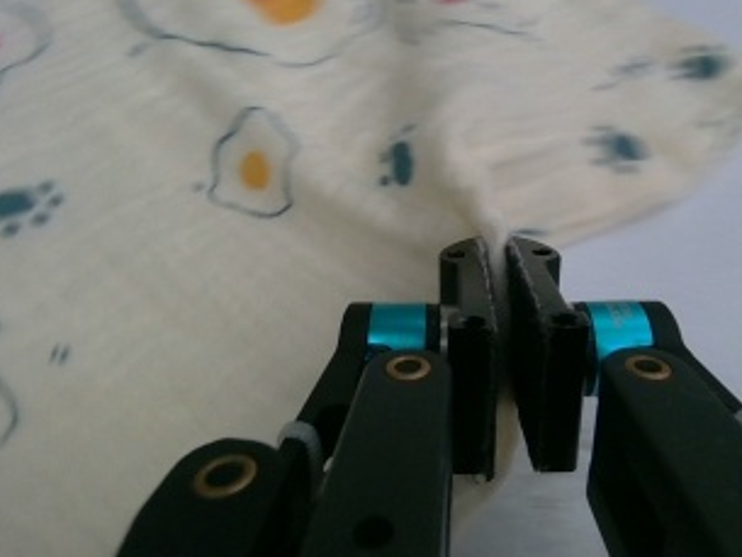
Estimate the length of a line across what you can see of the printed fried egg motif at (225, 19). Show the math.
Actual span ≈ 8.2 cm
Edges: (127, 19), (378, 19)
Span in the image = 378 − 127 = 251 px
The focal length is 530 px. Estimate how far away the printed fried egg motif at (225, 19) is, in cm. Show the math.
Depth = focal length × actual span / span in the image = 530 × 8.2 / 251 = 17.3 cm
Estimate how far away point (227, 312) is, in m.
0.120
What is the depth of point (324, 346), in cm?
10.5
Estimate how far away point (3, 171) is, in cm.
13.4
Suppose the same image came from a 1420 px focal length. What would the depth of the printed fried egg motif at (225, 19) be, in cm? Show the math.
Depth = focal length × actual span / span in the image = 1420 × 8.2 / 251 = 46.4 cm
